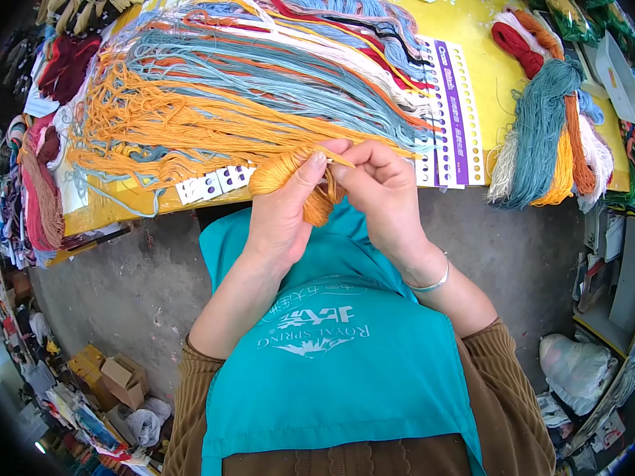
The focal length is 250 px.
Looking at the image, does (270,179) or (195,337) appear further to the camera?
(195,337)

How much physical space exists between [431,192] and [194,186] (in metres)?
0.918

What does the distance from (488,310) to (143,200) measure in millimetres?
576

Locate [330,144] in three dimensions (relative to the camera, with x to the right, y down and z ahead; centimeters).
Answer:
(1.2, -8.7, 21.5)

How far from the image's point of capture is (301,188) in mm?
213

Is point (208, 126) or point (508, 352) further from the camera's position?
point (208, 126)

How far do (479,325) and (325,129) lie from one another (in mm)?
328

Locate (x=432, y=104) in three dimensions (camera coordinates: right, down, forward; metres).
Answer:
(0.159, -0.186, 0.275)

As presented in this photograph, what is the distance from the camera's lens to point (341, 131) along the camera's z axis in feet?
0.958

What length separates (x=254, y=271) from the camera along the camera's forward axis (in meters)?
0.237

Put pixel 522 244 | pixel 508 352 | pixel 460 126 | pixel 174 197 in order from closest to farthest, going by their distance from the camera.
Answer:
pixel 508 352
pixel 460 126
pixel 174 197
pixel 522 244

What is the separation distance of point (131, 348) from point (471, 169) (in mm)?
2130

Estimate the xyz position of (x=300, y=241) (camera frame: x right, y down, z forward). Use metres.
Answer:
(-0.018, 0.004, 0.255)

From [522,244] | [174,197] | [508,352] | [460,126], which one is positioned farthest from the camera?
[522,244]

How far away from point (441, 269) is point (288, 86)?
29.5 cm

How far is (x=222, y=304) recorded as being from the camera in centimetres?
26.2

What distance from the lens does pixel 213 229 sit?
0.503 meters

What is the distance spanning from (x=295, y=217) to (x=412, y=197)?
0.366ft

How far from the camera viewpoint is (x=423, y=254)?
23.1 centimetres

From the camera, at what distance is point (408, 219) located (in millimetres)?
213

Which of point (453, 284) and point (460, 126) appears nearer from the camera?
point (453, 284)

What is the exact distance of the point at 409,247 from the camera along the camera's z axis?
0.224m

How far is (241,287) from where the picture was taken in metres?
0.246
